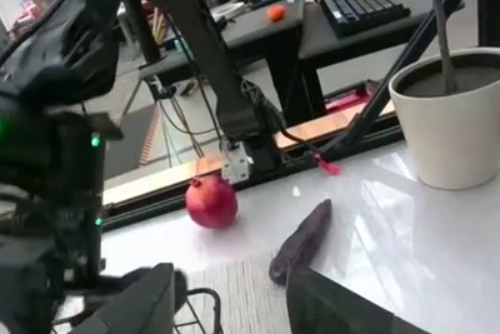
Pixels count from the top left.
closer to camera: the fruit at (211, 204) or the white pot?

white pot

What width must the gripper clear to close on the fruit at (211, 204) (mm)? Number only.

78

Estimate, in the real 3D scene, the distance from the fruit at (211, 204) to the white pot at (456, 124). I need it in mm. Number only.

319

